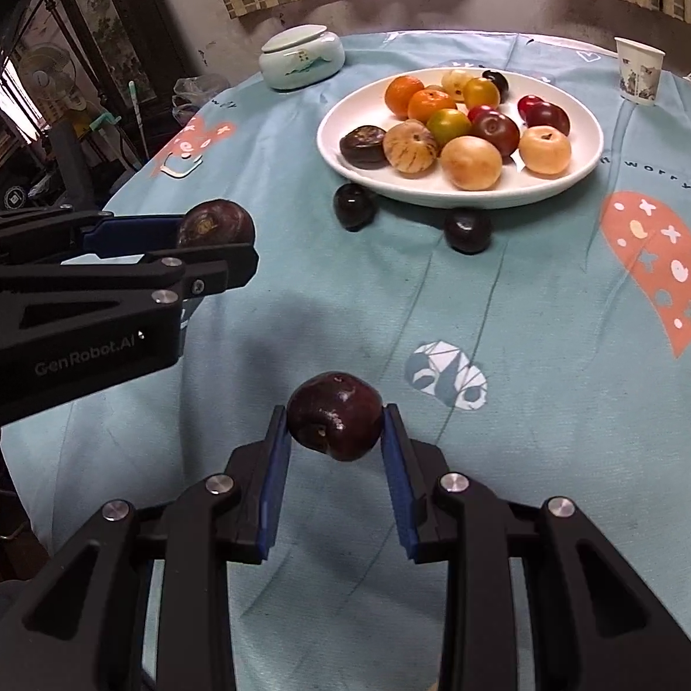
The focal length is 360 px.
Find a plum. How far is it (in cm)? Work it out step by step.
Location: (334, 411)
Edge pixels: (320, 452), (352, 375)
Size in the image = √((352 − 320)² + (452 − 375)²) = 83 px
True size ≈ 2.8 cm
Depth = focal length × true size ÷ size in the image = 360 × 2.8 ÷ 83 = 12.1 cm
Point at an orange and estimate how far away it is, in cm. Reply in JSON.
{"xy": [399, 92], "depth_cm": 29.1}
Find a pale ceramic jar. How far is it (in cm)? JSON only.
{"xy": [305, 54], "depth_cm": 41.2}
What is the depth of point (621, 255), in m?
0.182
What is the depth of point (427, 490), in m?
0.076
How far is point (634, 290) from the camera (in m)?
0.169
